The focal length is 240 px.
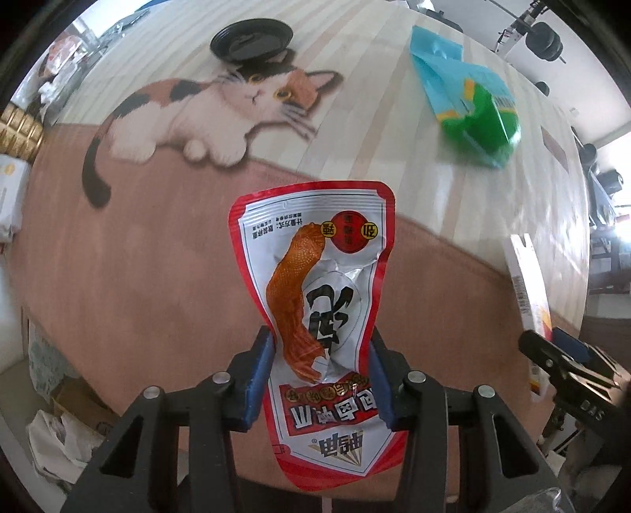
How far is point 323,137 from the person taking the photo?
230 mm

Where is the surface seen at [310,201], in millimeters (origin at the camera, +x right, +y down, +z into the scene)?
(-3, -26, 95)

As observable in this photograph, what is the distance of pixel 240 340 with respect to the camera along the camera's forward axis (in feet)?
0.693

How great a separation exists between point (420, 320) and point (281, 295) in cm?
16.7

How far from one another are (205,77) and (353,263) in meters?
0.342

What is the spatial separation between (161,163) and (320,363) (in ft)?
0.897

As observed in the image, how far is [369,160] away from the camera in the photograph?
229 mm

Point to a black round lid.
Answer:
(250,40)

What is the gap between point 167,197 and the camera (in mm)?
220

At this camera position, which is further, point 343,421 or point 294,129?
point 294,129

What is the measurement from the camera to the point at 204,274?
0.707 feet

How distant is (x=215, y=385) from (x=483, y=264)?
0.268 metres

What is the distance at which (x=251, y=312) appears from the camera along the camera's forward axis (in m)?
0.213

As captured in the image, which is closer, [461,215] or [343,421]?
[343,421]

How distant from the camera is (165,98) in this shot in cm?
23.1

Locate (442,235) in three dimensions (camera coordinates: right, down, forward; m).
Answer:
(0.125, -0.032, 0.225)

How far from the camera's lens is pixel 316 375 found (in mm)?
106
